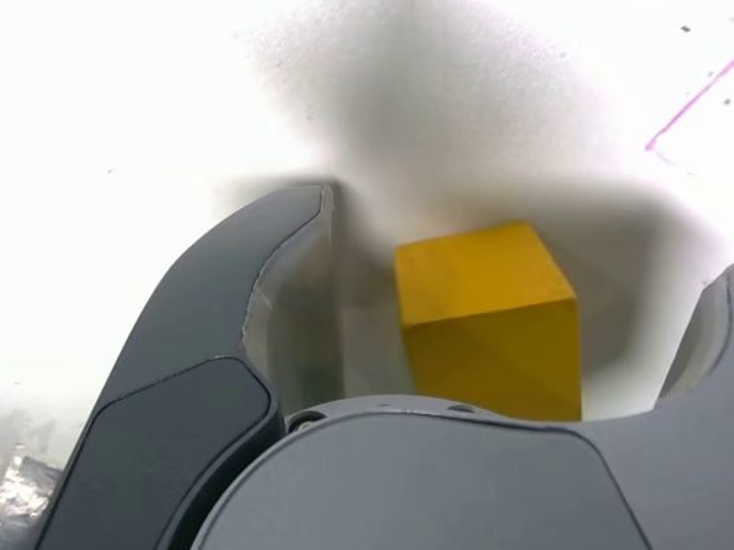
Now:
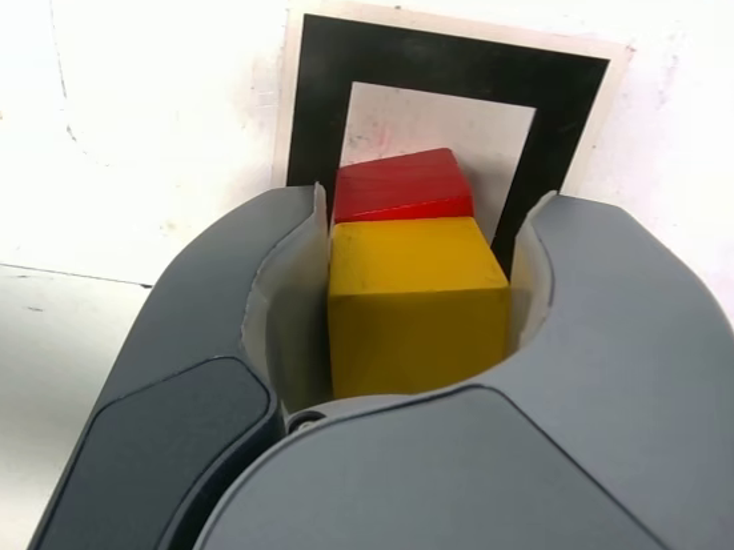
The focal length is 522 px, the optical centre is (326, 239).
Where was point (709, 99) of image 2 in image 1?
out of view
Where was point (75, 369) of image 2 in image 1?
out of view
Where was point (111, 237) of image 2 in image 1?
out of view
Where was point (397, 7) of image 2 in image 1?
hidden
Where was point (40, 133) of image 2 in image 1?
out of view
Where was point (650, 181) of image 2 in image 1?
out of view
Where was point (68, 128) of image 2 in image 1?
out of view
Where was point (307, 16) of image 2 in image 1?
[28, 458]
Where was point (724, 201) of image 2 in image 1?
out of view
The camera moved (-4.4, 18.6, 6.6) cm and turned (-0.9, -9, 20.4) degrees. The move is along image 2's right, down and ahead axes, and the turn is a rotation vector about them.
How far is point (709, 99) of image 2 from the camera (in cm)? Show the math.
In image 1: out of view, so can't triangulate
Estimated depth ≈ 16.8 cm
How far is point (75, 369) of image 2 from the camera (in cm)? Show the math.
In image 1: out of view, so can't triangulate
Estimated depth ≈ 23.6 cm
